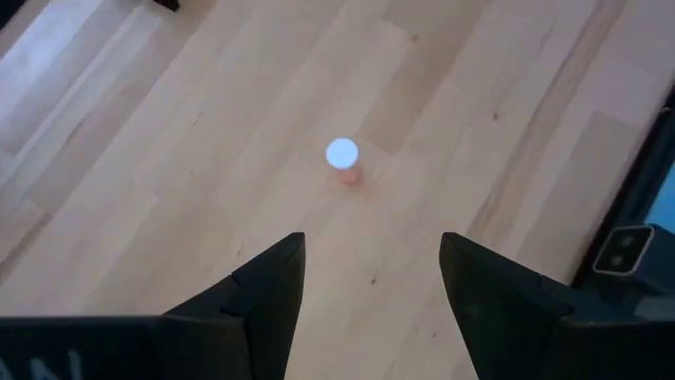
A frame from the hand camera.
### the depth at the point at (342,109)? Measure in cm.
35.9cm.

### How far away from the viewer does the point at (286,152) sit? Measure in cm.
35.5cm.

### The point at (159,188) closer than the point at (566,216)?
No.

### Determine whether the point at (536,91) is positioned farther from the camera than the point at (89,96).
No.

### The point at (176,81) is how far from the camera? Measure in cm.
39.2cm.

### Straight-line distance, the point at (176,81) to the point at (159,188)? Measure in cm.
12.7cm.

